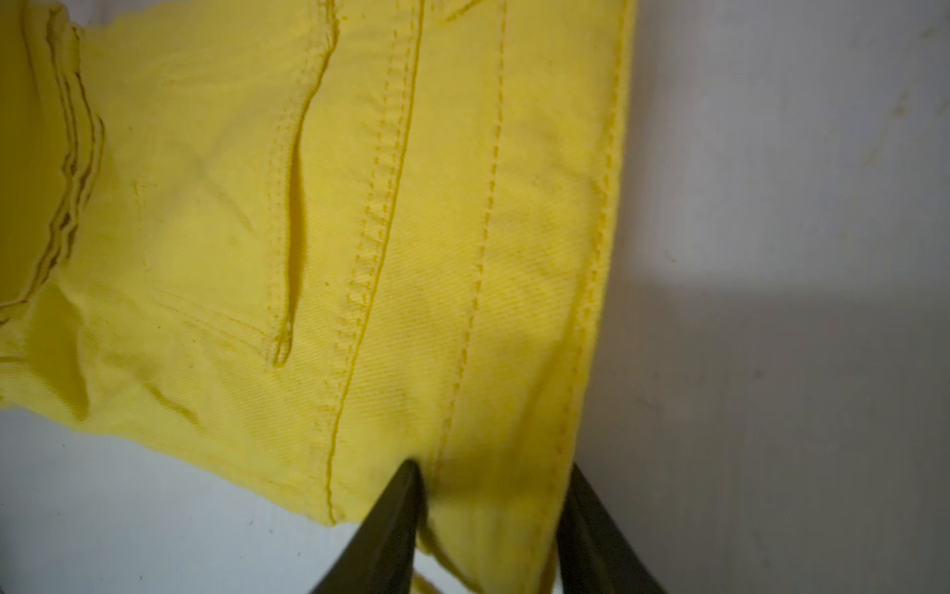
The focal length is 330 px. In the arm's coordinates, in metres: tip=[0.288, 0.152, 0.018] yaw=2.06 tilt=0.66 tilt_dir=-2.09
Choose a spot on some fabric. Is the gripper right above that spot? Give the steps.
Fabric: pixel (308, 199)
Spot straight below the gripper: (481, 482)
Gap right in the picture ≈ -0.058 m
Gap up in the picture ≈ 0.081 m
Picture right, in the arm's axes = (cos(yaw), sin(yaw)) = (cos(2.06), sin(2.06)) = (-0.470, 0.883)
Picture up, in the arm's axes = (-sin(yaw), cos(yaw)) = (-0.883, -0.470)
Move = gap right × picture right + gap up × picture up = -0.058 × (-0.470, 0.883) + 0.081 × (-0.883, -0.470) = (-0.044, -0.089) m
New position = tip + move = (0.288, 0.152) + (-0.044, -0.089) = (0.244, 0.063) m
Distance to move = √((-0.044)² + (-0.089)²) = 0.099 m
Lined up (within 0.02 m)? 0.099 ≥ 0.02, so no
